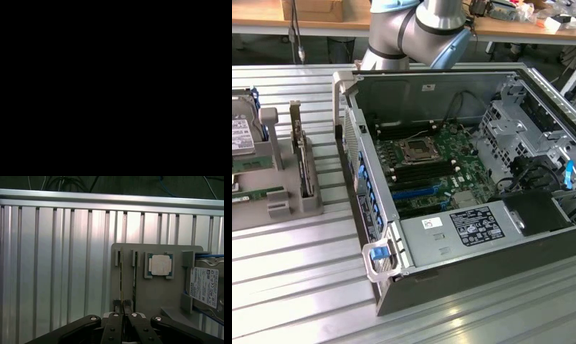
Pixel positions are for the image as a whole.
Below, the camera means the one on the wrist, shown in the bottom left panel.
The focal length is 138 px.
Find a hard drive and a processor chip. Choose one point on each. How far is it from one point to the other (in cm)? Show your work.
Hard drive: pixel (204, 288), depth ≈ 24.0 cm
Processor chip: pixel (160, 265), depth ≈ 29.3 cm
Gap in the image plane ≈ 7.1 cm
Depth gap = 29.3 − 24.0 = 5.3 cm
Total distance = √(gap in the image plane² + depth gap²) = √(7.1² + 5.3²) = 8.9 cm
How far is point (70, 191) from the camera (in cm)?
113.2
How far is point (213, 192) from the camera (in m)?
1.141
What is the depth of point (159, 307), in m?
0.309
